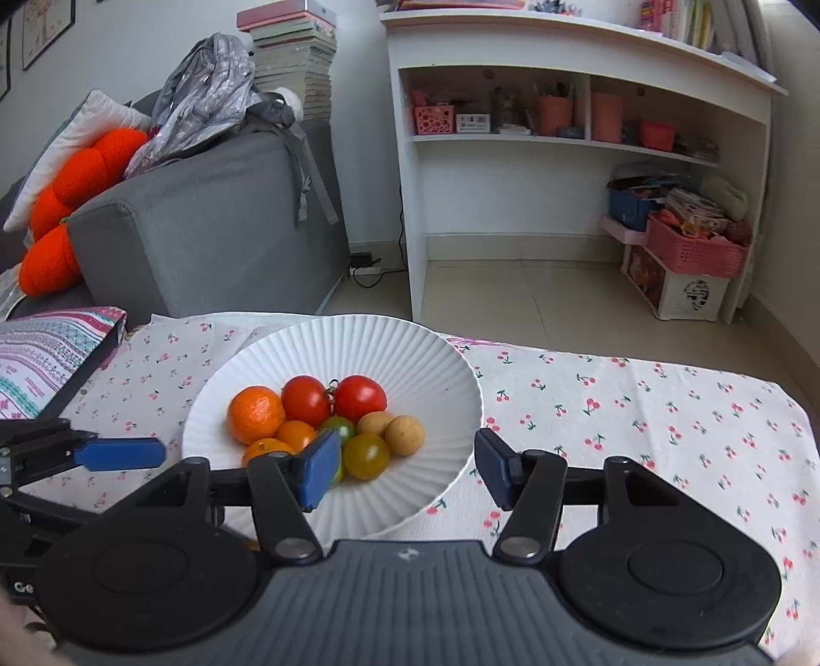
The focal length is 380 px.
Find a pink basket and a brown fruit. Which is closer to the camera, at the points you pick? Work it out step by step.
Pink basket: at (684, 255), depth ≈ 76.9 cm
Brown fruit: at (403, 433), depth ≈ 22.6 cm
Depths: 22.6 < 76.9
Closer to the camera: brown fruit
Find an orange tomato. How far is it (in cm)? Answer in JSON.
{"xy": [254, 410], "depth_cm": 23.5}
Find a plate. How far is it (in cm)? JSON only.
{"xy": [425, 378], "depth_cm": 28.3}
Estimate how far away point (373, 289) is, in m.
1.148
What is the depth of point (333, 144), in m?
1.050
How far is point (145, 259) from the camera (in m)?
0.397
